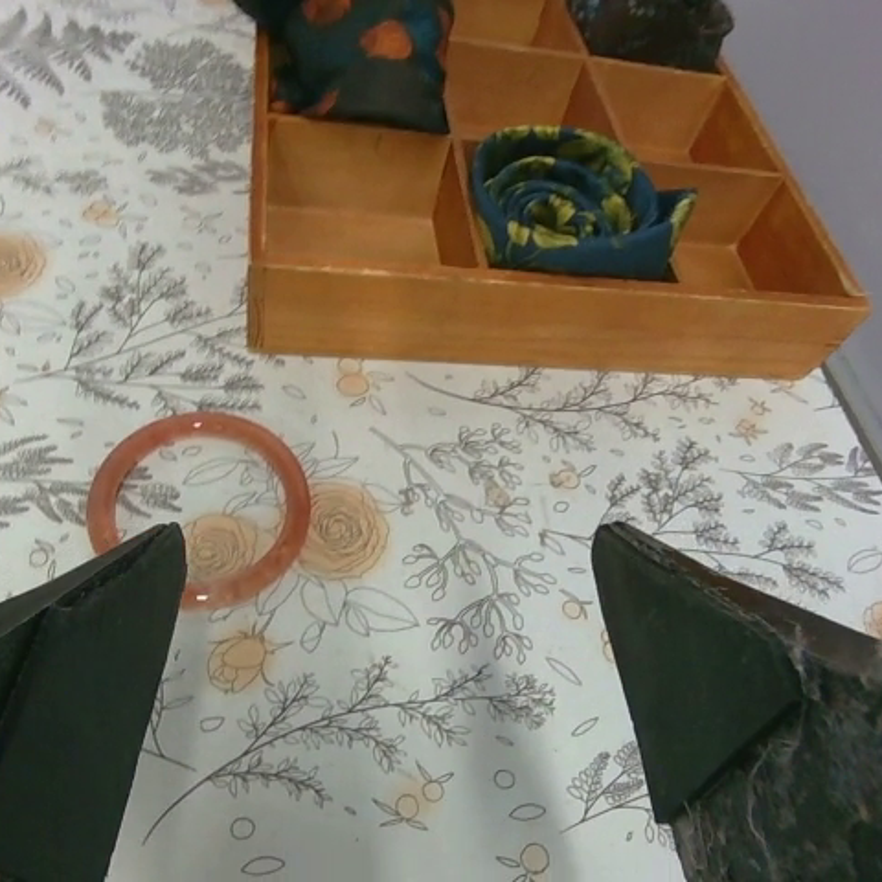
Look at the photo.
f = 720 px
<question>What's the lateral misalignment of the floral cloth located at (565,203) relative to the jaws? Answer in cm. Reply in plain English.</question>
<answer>Seen from the wrist camera, the floral cloth located at (565,203) is offset from the fingertips by 7.5cm right.</answer>
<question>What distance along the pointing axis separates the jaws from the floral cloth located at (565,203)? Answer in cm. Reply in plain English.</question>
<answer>To be level with the floral cloth located at (565,203), the gripper must still advance 20.3cm.</answer>
